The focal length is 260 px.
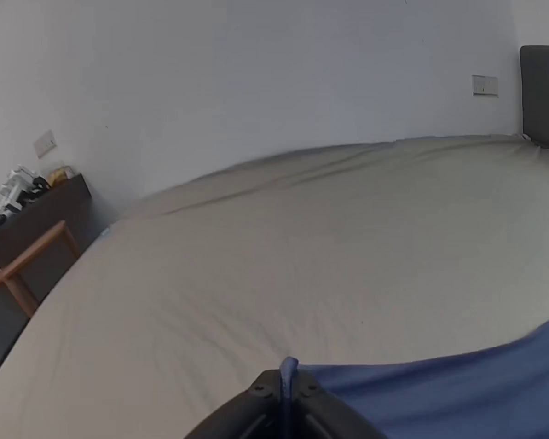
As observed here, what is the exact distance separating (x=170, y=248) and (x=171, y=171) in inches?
25.29

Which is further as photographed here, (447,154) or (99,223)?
(99,223)

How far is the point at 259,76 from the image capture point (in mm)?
959

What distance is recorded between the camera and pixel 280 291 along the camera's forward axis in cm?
38.0

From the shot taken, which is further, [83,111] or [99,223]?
[99,223]

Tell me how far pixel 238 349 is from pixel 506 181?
0.778m

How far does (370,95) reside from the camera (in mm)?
976

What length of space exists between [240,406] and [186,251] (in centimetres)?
53.0

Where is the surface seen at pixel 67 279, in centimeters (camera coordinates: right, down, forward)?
(-63.9, 15.6, 62.7)

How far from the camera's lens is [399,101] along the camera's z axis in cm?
97.8

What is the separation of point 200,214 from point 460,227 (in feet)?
2.140

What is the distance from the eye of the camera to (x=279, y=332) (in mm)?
309

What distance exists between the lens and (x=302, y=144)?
107.9 centimetres

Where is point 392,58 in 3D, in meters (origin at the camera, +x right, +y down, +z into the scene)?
(0.472, -0.689, 0.898)

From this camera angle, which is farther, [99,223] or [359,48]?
[99,223]

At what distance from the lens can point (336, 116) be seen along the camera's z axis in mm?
1023

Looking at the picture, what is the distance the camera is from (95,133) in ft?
3.398

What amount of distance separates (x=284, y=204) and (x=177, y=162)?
684 millimetres

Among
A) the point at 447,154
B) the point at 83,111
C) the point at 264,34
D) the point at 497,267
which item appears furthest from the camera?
the point at 83,111

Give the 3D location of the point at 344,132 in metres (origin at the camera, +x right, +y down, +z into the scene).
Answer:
(0.289, -0.375, 1.050)

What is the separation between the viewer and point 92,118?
1.004 meters

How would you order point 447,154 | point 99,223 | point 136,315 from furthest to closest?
point 99,223 → point 447,154 → point 136,315

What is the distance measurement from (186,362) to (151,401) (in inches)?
2.78
